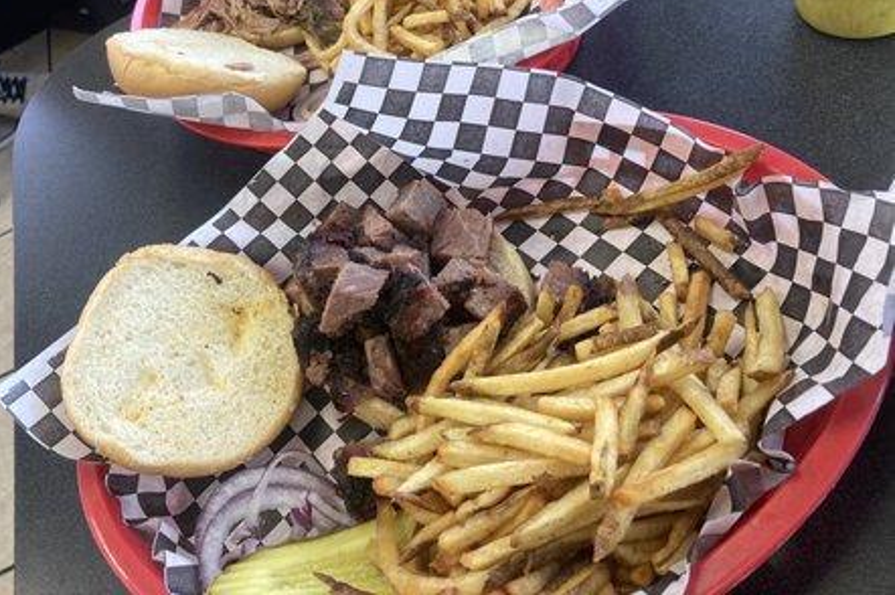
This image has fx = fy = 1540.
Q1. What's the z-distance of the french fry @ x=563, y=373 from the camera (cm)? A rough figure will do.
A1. Roughly 58 centimetres.

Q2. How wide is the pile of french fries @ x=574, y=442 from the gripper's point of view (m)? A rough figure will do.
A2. I'd say 0.11 metres.

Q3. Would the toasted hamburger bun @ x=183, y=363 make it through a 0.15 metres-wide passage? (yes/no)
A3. yes

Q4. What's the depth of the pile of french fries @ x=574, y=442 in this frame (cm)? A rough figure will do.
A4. It's 56 centimetres away.

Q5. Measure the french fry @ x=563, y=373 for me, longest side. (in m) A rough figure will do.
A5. Maybe 0.08 metres.

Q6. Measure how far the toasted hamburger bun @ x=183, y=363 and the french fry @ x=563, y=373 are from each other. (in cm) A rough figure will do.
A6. The distance is about 19 centimetres.

